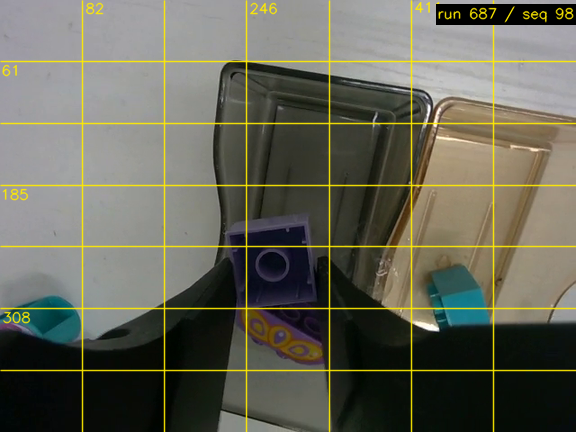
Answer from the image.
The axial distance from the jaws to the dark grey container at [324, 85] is 4.2 cm.
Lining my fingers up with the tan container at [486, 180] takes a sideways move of 11.1 cm to the right.
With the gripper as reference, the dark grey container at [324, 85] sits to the right.
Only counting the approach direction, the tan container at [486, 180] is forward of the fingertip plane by 5.6 cm.
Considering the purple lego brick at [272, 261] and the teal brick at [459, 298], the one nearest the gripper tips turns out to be the purple lego brick.
